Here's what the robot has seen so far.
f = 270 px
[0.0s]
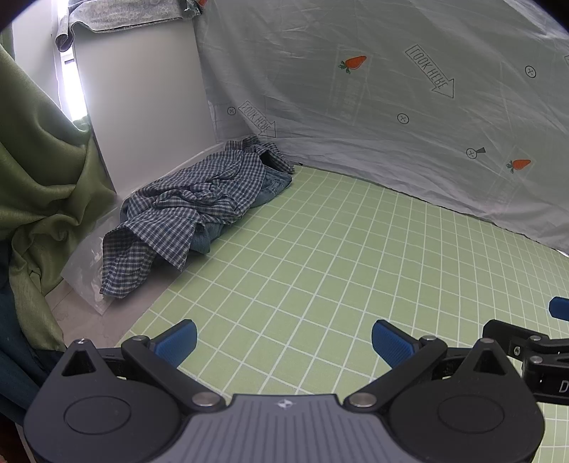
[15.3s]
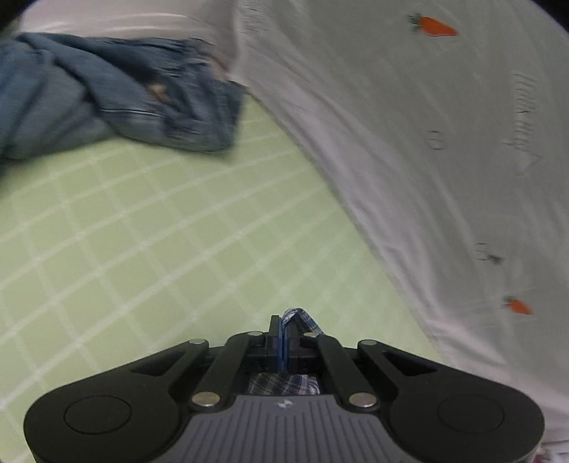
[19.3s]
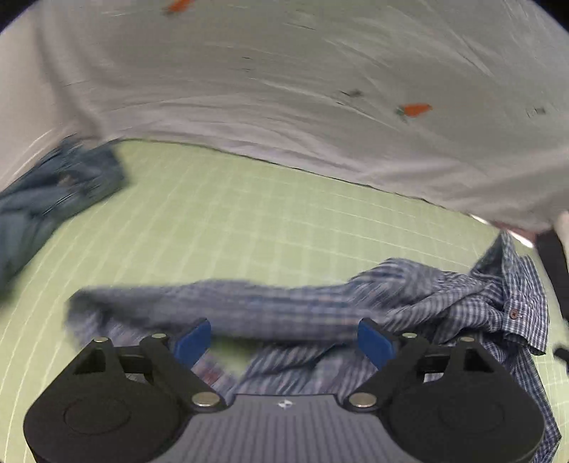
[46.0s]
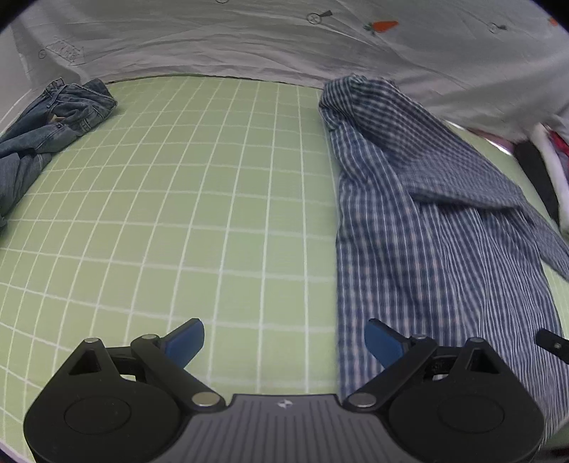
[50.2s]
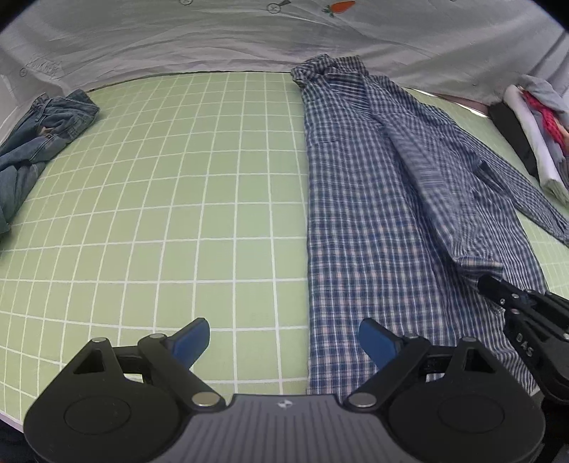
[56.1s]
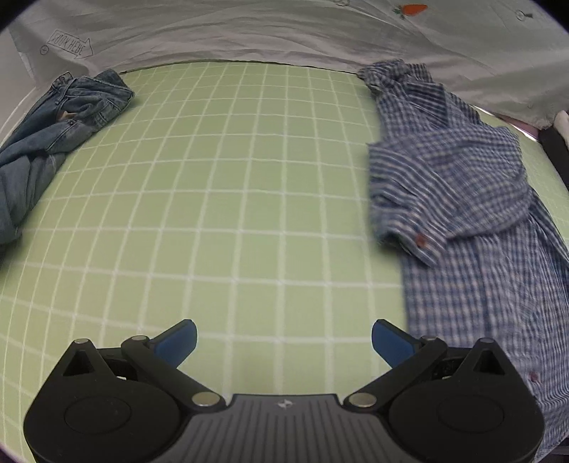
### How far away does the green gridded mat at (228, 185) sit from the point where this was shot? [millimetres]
~262 mm

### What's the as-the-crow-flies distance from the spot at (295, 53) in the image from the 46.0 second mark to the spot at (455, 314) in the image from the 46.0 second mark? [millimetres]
~549 mm

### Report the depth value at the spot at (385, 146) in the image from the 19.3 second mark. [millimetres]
~464 mm

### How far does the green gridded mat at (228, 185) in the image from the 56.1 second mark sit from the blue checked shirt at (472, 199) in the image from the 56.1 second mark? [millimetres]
~274 mm

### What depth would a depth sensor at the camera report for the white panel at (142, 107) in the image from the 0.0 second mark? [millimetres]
~526 mm

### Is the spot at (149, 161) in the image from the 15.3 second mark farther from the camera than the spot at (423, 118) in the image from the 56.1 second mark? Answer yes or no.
no

